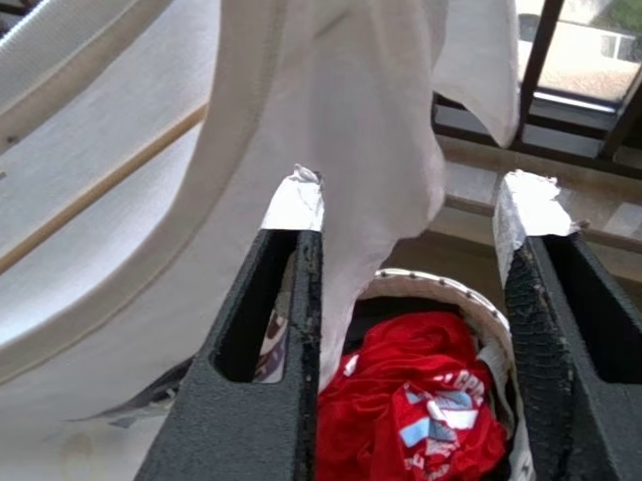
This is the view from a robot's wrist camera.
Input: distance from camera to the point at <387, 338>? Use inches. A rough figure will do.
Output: 30 in.
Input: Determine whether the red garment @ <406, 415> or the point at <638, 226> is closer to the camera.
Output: The red garment @ <406, 415>.
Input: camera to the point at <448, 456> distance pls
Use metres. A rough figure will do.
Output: 0.71 m.
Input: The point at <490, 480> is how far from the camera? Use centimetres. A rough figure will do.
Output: 76 cm.
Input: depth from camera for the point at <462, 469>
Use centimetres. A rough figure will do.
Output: 70 cm.
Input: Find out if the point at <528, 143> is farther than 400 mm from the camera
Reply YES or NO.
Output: YES.
